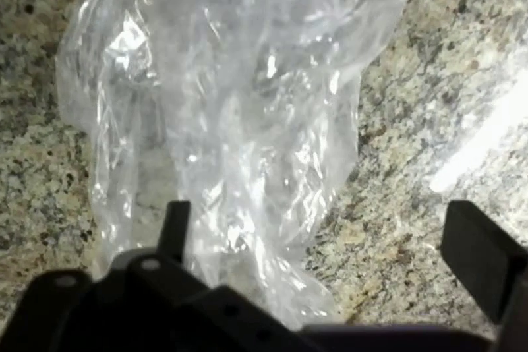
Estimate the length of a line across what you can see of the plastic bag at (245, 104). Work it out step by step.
Actual size ~ 19.2 cm
Endpoints: (57, 61), (355, 130)
Apparent size = sqrt((355 - 57)**2 + (130 - 61)**2) = 306 px
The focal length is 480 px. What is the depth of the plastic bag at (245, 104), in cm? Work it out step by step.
Distance = focal length * actual size / apparent size = 480 * 19.2 / 306 = 30.1 cm
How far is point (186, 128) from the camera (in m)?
0.305
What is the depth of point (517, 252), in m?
0.126
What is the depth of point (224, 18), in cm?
27.6
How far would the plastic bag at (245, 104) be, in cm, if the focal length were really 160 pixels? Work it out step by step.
Distance = focal length * actual size / apparent size = 160 * 19.2 / 306 = 10.0 cm
